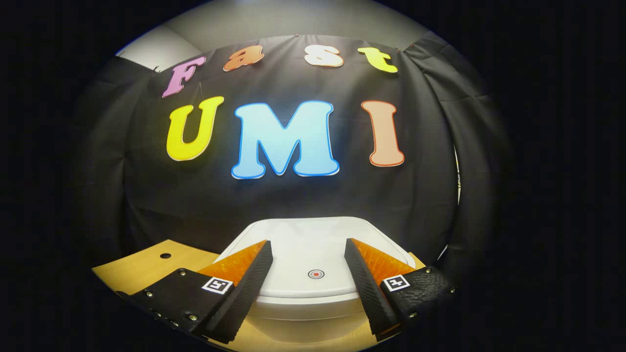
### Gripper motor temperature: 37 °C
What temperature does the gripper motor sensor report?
37 °C

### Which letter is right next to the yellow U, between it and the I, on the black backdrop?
M

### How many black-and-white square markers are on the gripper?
There are two black-and-white square markers on the gripper.

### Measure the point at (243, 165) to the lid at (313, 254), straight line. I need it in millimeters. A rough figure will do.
Close to 411 mm.

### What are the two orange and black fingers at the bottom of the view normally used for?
They are used for gripping and holding objects.

